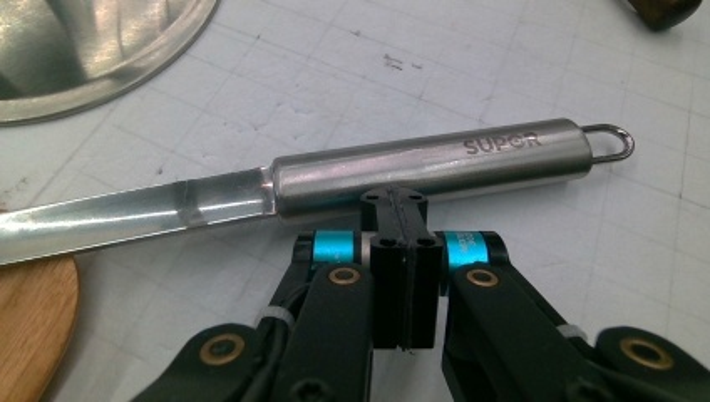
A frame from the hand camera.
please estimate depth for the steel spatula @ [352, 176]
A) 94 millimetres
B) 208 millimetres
A) 94 millimetres
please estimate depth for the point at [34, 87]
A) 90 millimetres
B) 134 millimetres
B) 134 millimetres
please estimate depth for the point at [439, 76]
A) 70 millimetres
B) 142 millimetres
B) 142 millimetres
